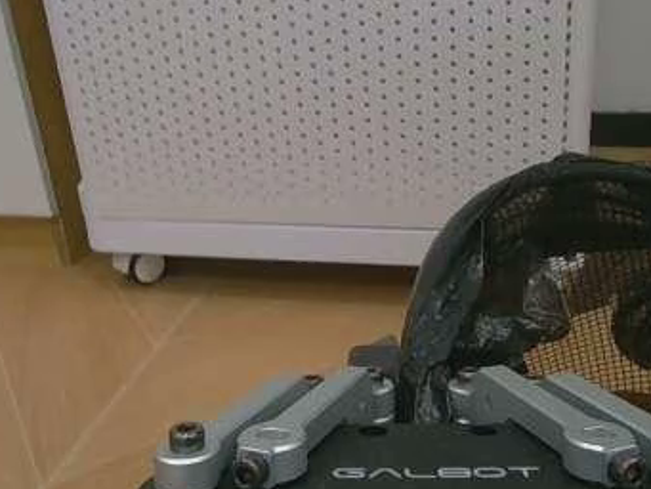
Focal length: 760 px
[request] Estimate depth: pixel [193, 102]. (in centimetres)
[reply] 78.4 cm
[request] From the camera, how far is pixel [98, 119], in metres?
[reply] 0.826 m
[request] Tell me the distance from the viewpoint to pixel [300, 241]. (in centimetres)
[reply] 83.2 cm
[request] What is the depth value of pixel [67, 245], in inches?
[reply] 38.5 in
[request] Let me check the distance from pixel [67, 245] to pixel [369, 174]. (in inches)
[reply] 17.0 in
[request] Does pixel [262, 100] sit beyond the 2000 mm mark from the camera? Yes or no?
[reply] no
